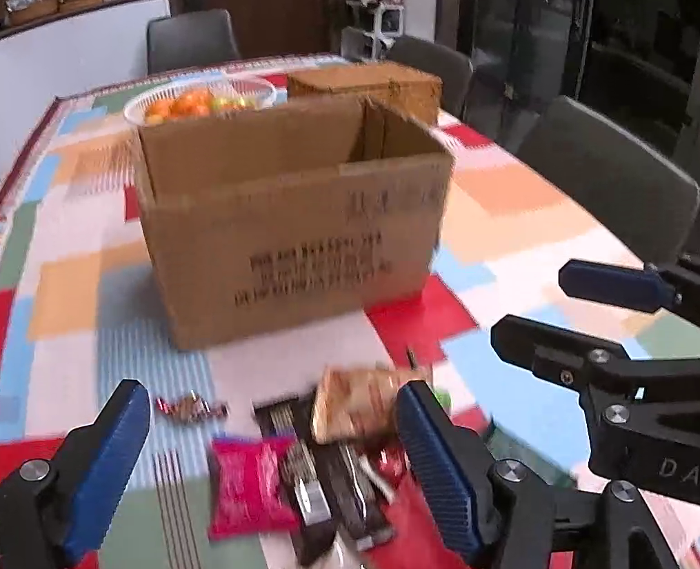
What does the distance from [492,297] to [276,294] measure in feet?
0.73

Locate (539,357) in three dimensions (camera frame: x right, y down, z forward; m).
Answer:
(0.066, 0.024, 0.133)

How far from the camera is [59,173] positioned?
57.0 centimetres

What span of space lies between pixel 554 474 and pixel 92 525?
1.001 feet

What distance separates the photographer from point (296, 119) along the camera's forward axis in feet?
1.26

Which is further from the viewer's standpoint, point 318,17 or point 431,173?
point 318,17

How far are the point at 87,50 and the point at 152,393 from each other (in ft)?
6.34

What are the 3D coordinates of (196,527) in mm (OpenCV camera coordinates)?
(-94, 161, 231)

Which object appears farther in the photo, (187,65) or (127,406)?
(187,65)

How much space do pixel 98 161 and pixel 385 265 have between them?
545 mm

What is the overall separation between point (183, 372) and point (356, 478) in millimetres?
165

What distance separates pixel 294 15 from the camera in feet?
7.21

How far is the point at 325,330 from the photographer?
1.217 feet

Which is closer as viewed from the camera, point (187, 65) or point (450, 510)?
point (450, 510)

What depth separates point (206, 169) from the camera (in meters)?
0.38

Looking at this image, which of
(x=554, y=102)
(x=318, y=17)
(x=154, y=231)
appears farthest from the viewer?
(x=318, y=17)

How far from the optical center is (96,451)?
7.5 centimetres

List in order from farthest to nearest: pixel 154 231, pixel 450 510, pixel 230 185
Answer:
pixel 230 185 → pixel 154 231 → pixel 450 510

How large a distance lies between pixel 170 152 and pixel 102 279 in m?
0.16

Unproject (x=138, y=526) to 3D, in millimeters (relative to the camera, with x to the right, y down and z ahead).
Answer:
(-133, 165, 223)

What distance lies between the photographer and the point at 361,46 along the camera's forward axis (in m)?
2.17

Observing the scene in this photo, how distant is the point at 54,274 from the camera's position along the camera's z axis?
0.39 m

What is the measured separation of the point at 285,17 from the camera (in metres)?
2.18
